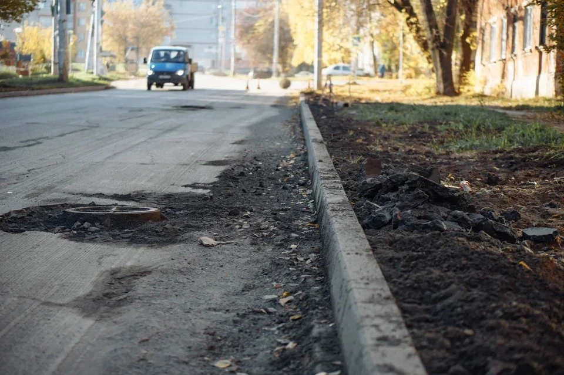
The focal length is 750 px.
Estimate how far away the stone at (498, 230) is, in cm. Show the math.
Endpoints: (476, 223), (517, 240)
Physical span ~ 27.6 cm
Apparent span = sqrt((517 - 476)**2 + (240 - 223)**2) = 44 px
Distance = focal length * physical span / apparent span = 750 * 27.6 / 44 = 470.5 cm
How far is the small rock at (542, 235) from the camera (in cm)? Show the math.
Endpoints: (522, 234), (558, 234)
Physical span ~ 23.3 cm
Apparent span = 558 - 522 = 36 px
Distance = focal length * physical span / apparent span = 750 * 23.3 / 36 = 485.4 cm
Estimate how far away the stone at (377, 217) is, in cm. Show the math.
Endpoints: (362, 225), (389, 210)
Physical span ~ 20.5 cm
Apparent span = sqrt((389 - 362)**2 + (225 - 210)**2) = 31 px
Distance = focal length * physical span / apparent span = 750 * 20.5 / 31 = 496.0 cm
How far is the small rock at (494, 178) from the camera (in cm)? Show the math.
Endpoints: (484, 179), (503, 179)
Physical span ~ 18.4 cm
Apparent span = 503 - 484 = 19 px
Distance = focal length * physical span / apparent span = 750 * 18.4 / 19 = 726.3 cm
